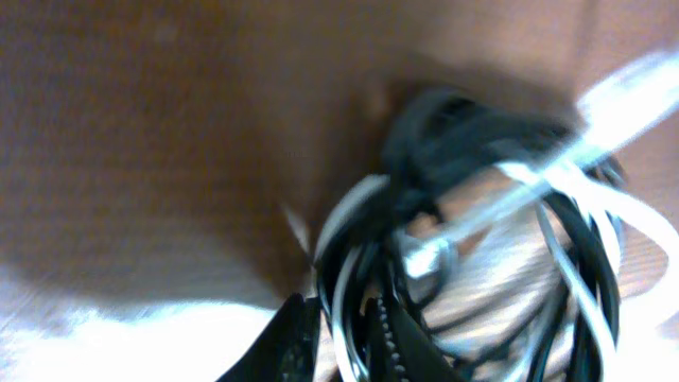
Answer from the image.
Q: Q: distance between the spot at 616,150 and the spot at 563,195 in millimeters? A rough figure will do.
A: The direct distance between the spot at 616,150 and the spot at 563,195 works out to 55 millimetres.
Q: Q: distance between the spot at 375,284 and the spot at 506,239 in millimeters? A rough figure will do.
A: The direct distance between the spot at 375,284 and the spot at 506,239 works out to 55 millimetres.
Q: Q: distance between the spot at 584,99 and the spot at 450,229 in millimeters? A rough figure will do.
A: The direct distance between the spot at 584,99 and the spot at 450,229 works out to 64 millimetres.
